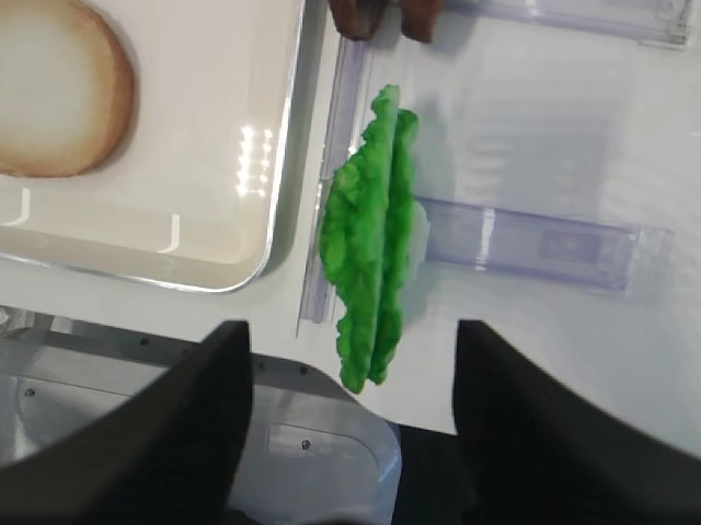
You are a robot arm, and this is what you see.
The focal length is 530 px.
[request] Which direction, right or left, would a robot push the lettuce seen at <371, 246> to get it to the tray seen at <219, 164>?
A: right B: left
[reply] B
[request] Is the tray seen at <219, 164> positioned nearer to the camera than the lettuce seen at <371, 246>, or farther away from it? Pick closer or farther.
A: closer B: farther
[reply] B
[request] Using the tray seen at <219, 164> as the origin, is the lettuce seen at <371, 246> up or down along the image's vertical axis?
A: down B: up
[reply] A
